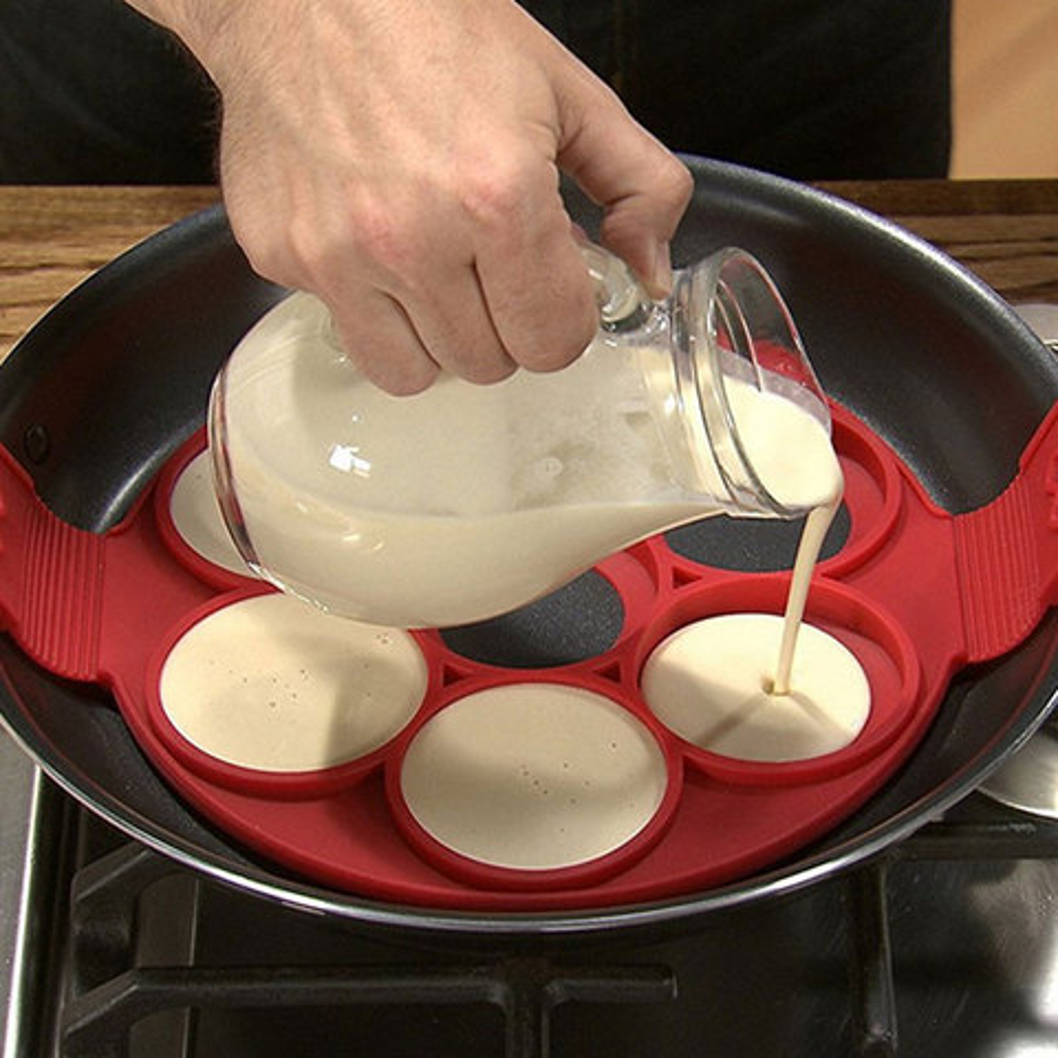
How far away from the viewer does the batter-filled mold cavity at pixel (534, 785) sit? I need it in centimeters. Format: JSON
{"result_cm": 75.0}

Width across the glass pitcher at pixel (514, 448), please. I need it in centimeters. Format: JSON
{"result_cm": 8.8}

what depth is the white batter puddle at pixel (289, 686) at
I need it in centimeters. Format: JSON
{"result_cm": 77.7}

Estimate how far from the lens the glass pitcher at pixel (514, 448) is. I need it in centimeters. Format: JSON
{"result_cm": 67.6}

